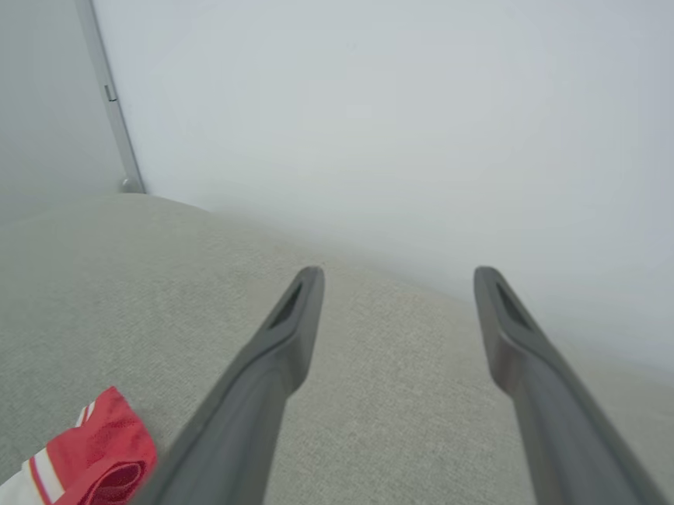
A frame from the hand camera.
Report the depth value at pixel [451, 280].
That's 25.1in.
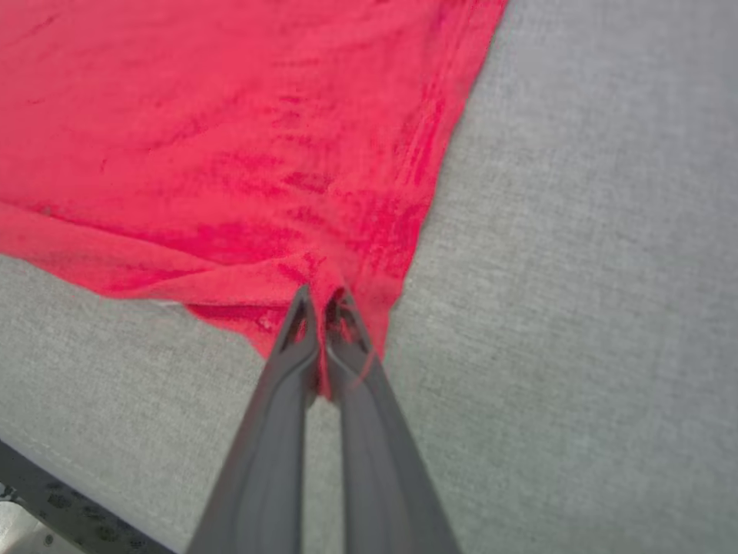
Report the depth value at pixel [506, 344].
That's 5.7in.
